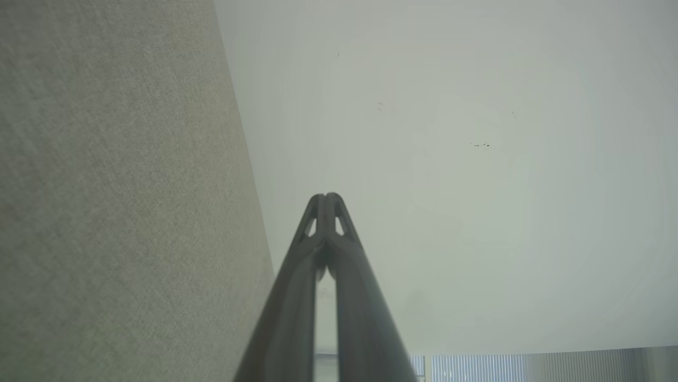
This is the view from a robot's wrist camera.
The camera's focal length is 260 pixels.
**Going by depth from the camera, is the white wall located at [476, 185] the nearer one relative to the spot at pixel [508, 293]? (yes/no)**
Yes

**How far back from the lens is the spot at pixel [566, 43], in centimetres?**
49.3 centimetres

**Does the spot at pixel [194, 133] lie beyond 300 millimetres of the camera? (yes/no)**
No

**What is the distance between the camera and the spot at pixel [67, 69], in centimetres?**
12.6 centimetres

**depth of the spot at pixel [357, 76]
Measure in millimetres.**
533 millimetres

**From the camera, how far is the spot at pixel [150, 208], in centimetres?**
18.7 centimetres

